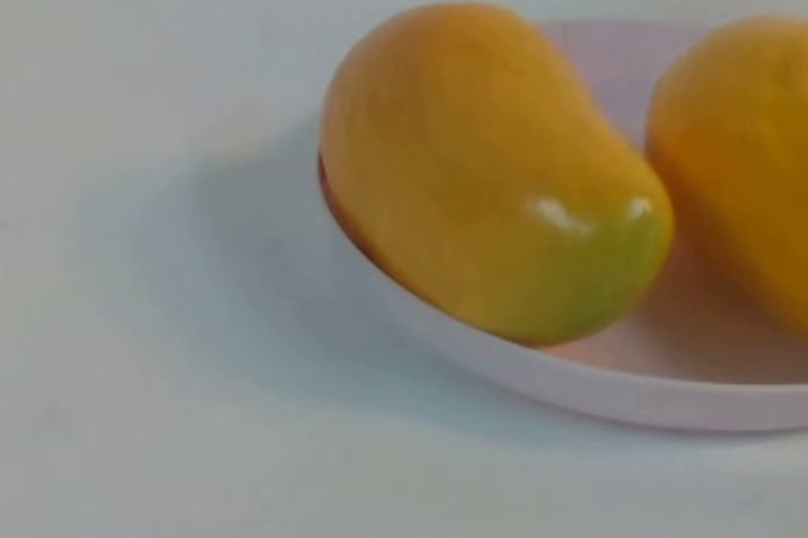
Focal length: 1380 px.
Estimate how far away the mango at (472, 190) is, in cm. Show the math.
Actual size ≈ 5.9 cm
Opposite edges: (377, 264), (591, 99)
Apparent size = √((591 - 377)² + (264 - 99)²) = 270 px
Distance = focal length × actual size / apparent size = 1380 × 5.9 / 270 = 30.2 cm
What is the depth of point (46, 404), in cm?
33.1
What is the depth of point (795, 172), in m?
0.31
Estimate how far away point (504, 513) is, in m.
0.30
